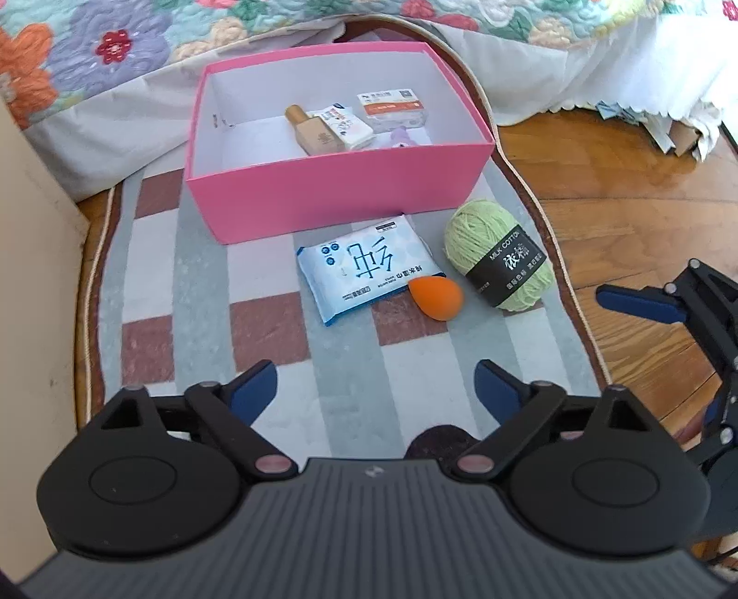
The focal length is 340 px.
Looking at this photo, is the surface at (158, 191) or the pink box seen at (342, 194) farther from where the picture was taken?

surface at (158, 191)

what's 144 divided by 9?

144 divided by 9 is 16.

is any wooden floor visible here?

Yes, at the right side.

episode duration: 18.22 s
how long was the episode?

The episode lasted 18.22 s.

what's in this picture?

A gripper is over a patterned mat holding an open pink box with small items inside, a wipes pack, an orange egg-shaped object and a ball of green yarn.

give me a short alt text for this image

Open pink box and a few small items on a checked mat beside a bed.

